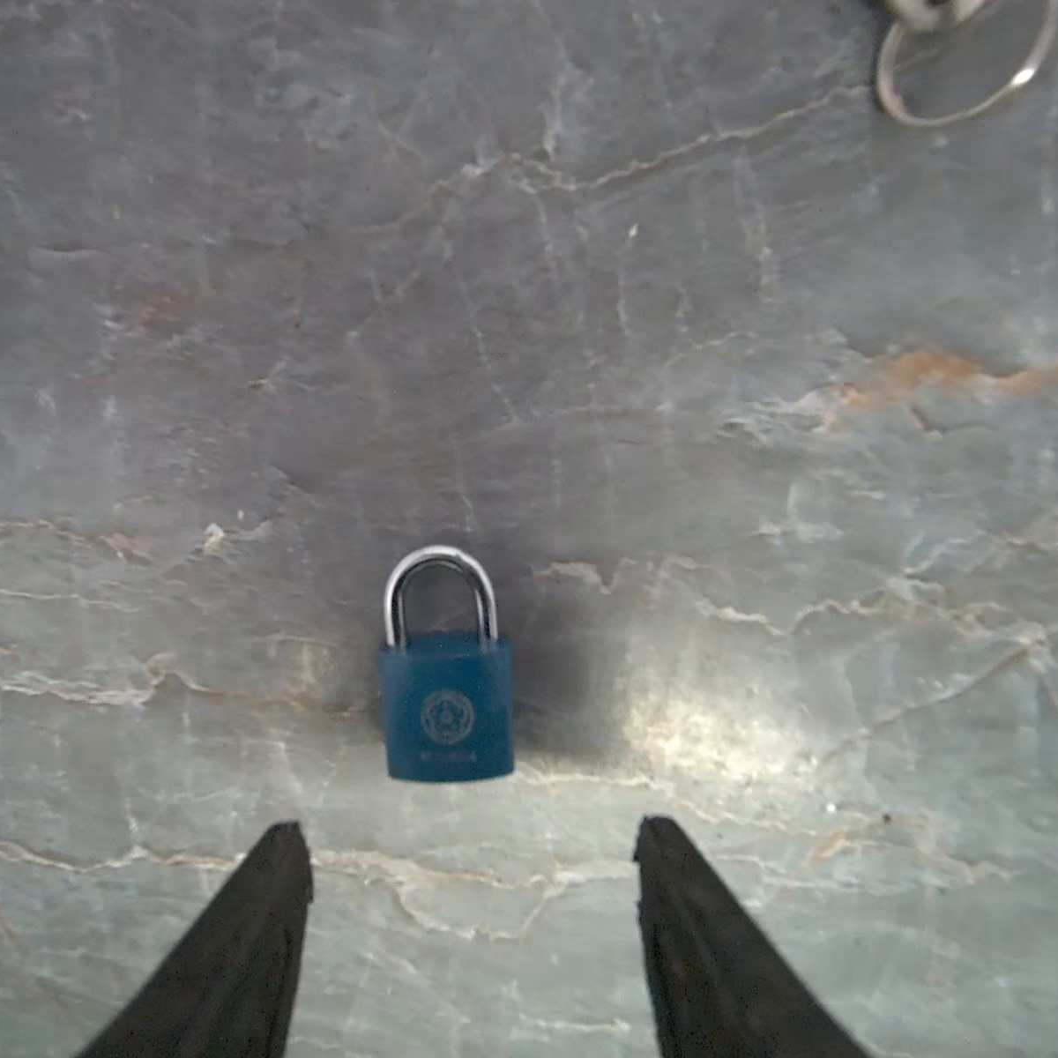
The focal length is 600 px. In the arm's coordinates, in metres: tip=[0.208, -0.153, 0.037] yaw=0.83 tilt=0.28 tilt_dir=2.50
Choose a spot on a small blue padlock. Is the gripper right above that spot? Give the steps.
Small blue padlock: pixel (446, 704)
Spot straight below the gripper: (456, 792)
Offset right in the image ≈ -0.002 m
Offset up in the image ≈ 0.016 m
Image right, in the arm's axes = (cos(yaw), sin(yaw)) = (cos(0.83), sin(0.83)) = (0.675, 0.738)
Image up, in the arm's axes = (-sin(yaw), cos(yaw)) = (-0.738, 0.675)
Move = offset right × image right + offset up × image up = -0.002 × (0.675, 0.738) + 0.016 × (-0.738, 0.675) = (-0.013, 0.009) m
Target = tip + move = (0.208, -0.153) + (-0.013, 0.009) = (0.195, -0.144) m
Length of the move = √((-0.013)² + 0.009²) = 0.016 m
Lined up (within 0.02 m)? 0.016 < 0.02, so yes
